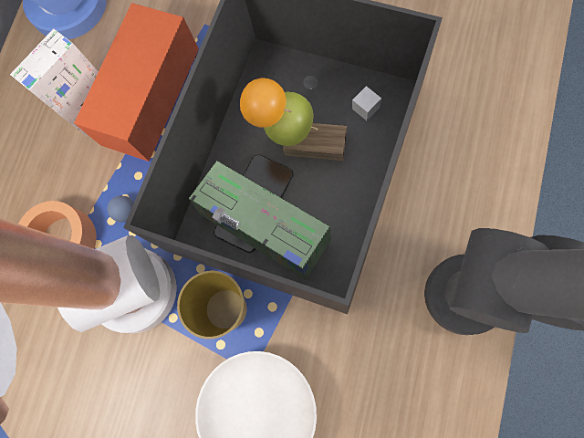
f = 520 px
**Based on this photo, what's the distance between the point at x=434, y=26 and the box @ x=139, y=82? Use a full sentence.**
The box @ x=139, y=82 lies at a distance from the point at x=434, y=26 of about 44.0 centimeters.

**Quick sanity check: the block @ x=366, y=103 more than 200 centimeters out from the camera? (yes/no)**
no

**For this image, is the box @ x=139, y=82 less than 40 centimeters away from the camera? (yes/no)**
no

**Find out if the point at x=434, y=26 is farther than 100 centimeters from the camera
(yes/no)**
no

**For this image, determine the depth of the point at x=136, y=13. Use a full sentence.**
The distance between the lens and the point at x=136, y=13 is 83.5 centimeters.

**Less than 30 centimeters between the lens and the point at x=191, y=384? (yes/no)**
no

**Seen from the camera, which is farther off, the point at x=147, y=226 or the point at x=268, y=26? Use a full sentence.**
Of the point at x=147, y=226 and the point at x=268, y=26, the camera is farther from the point at x=268, y=26.

